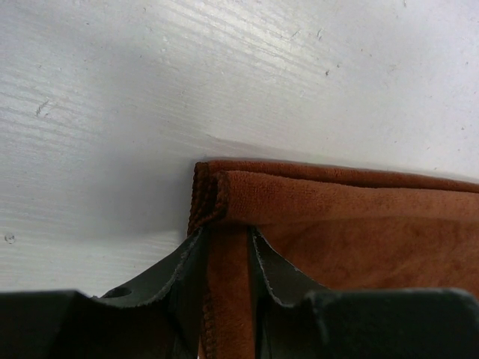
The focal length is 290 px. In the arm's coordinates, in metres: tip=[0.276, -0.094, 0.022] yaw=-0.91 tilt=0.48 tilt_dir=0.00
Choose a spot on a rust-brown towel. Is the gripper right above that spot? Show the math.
Rust-brown towel: pixel (356, 228)
Where the gripper would land: (227, 228)
Error right in the image: about 0.086 m
Error up in the image: about -0.021 m
Image right, in the arm's axes = (cos(yaw), sin(yaw)) = (cos(-0.91), sin(-0.91)) = (0.614, -0.790)
Image up, in the arm's axes = (-sin(yaw), cos(yaw)) = (0.790, 0.614)
Move = error right * image right + error up * image up = 0.086 * (0.614, -0.790) + (-0.021) * (0.790, 0.614) = (0.036, -0.081) m
Target = tip + move = (0.276, -0.094) + (0.036, -0.081) = (0.312, -0.175) m
Distance to move = sqrt(0.036^2 + (-0.081)^2) = 0.089 m
Lined up (within 0.02 m)? 0.089 >= 0.02, so no
